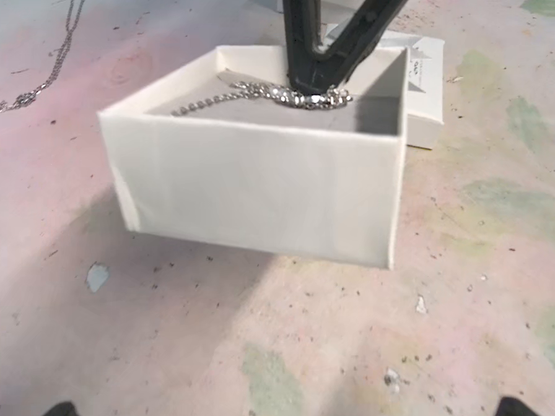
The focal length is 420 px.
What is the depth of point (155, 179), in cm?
9.4
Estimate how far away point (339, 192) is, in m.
0.083
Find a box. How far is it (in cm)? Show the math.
Position in the image: (265, 183)
Edge pixels: (106, 152), (404, 157)
Apparent size = √((404 − 106)² + (157 − 152)²) = 298 px
Physical size ≈ 6.5 cm
Depth = focal length × physical size / apparent size = 420 × 6.5 / 298 = 9.2 cm
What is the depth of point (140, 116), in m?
0.089
